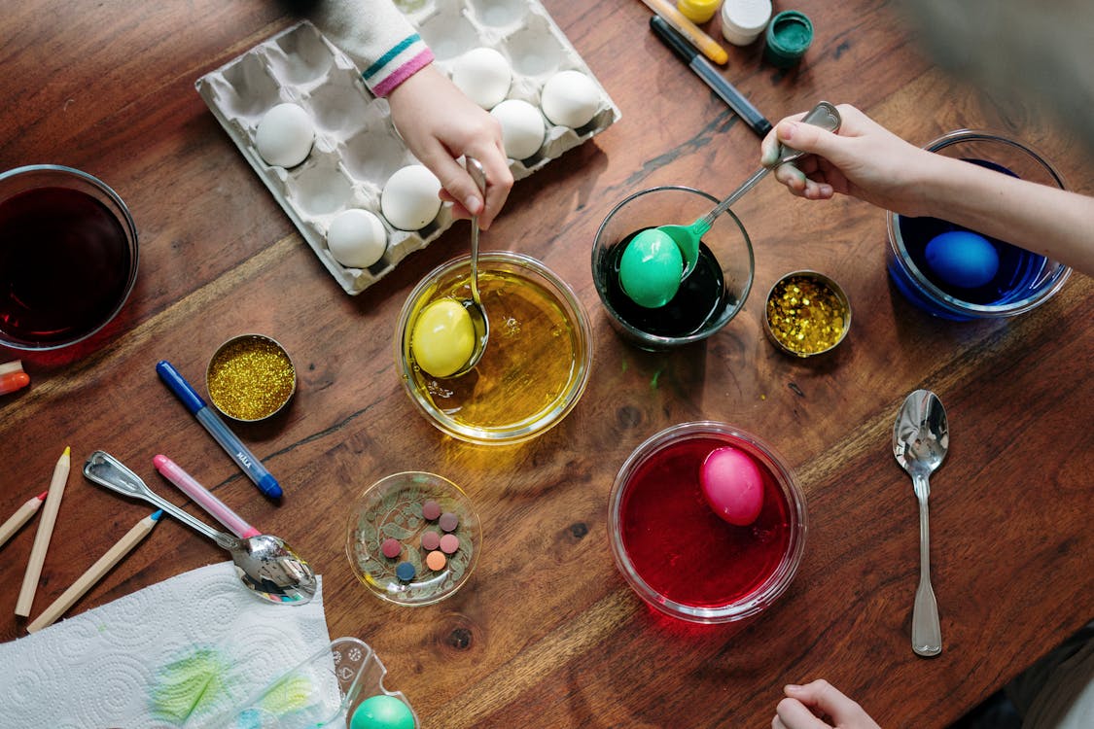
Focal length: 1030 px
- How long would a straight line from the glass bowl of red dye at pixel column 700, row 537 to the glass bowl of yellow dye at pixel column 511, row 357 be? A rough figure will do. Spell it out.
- One hundred eighty-five millimetres.
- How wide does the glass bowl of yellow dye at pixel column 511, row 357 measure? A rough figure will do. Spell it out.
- One hundred thirty-eight millimetres.
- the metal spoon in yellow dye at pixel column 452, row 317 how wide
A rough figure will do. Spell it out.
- Forty-seven millimetres.
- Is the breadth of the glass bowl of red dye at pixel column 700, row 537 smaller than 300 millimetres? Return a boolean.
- True
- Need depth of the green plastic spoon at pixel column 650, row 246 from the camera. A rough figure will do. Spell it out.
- Six hundred ninety-four millimetres.
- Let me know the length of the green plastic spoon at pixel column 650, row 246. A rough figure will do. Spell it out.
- One hundred eighty-seven millimetres.
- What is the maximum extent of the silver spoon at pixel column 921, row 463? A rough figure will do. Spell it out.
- One hundred eighty-seven millimetres.
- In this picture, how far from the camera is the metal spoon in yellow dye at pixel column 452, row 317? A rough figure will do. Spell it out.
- Seven hundred eight millimetres.
